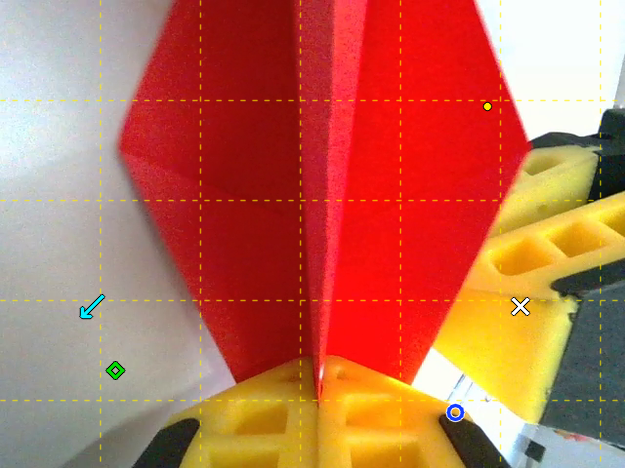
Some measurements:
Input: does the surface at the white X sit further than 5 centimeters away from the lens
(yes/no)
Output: Yes
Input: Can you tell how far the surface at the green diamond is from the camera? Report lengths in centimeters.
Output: 7.6
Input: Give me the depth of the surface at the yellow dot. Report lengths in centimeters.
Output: 6.3
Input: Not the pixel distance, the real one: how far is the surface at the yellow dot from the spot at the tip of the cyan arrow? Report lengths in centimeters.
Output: 8.0
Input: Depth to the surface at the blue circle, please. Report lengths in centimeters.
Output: 6.5
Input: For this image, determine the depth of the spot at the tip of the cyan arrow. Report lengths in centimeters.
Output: 6.9
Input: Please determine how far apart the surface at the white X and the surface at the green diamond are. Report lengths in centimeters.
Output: 8.1
